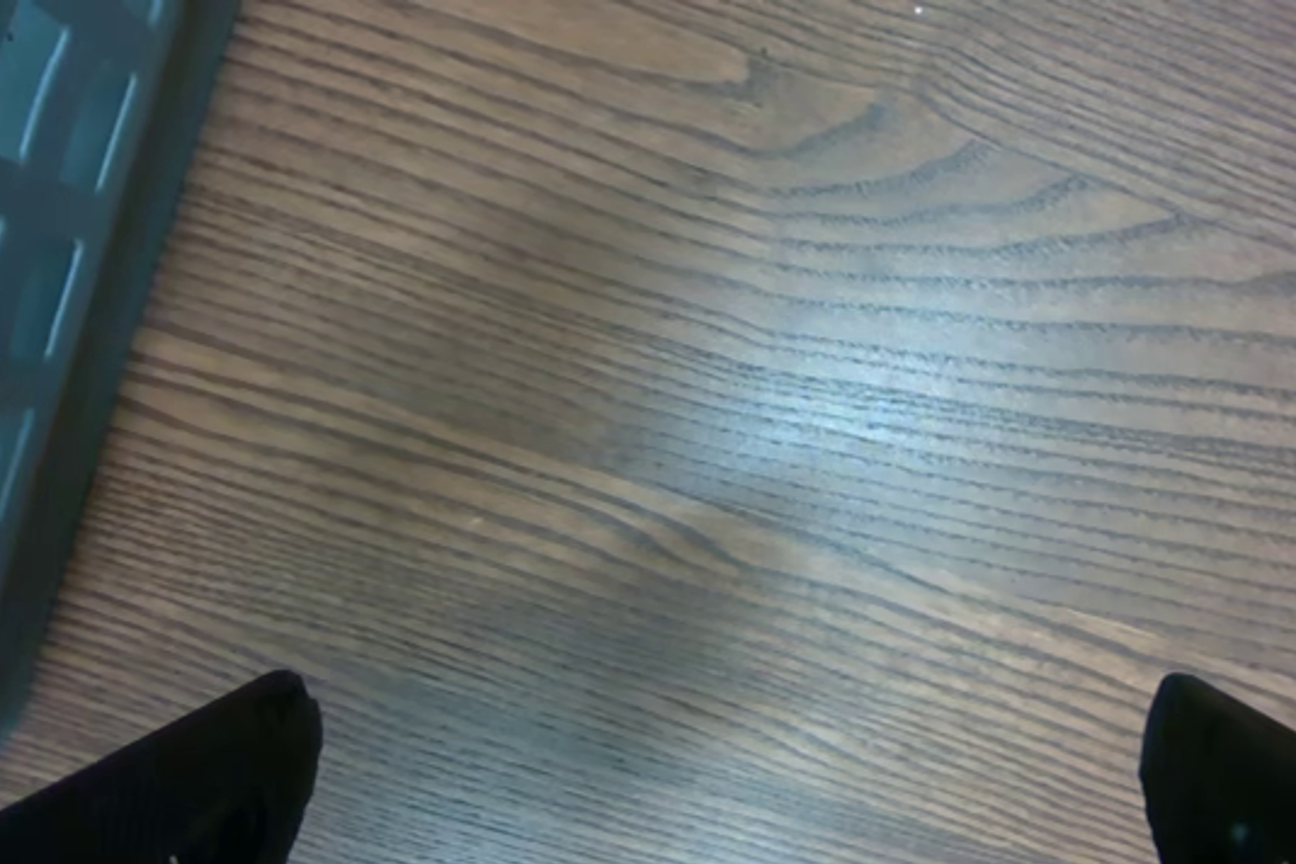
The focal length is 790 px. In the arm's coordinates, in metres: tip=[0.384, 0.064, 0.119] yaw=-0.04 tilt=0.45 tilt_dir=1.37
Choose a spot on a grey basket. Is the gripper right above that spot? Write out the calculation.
Grey basket: at (40, 292)
Spot straight below the gripper: (682, 552)
Error right in the picture ≈ -0.130 m
Error up in the picture ≈ 0.060 m
Picture right, in the arm's axes = (cos(yaw), sin(yaw)) = (cos(-0.04), sin(-0.04)) = (0.999, -0.040)
Picture up, in the arm's axes = (-sin(yaw), cos(yaw)) = (0.040, 0.999)
Move = error right × picture right + error up × picture up = -0.130 × (0.999, -0.040) + 0.060 × (0.040, 0.999) = (-0.127, 0.065) m
Target = tip + move = (0.384, 0.064) + (-0.127, 0.065) = (0.257, 0.129) m
Distance to move = √((-0.127)² + 0.065²) = 0.143 m
Lined up (within 0.02 m)? 0.143 ≥ 0.02, so no
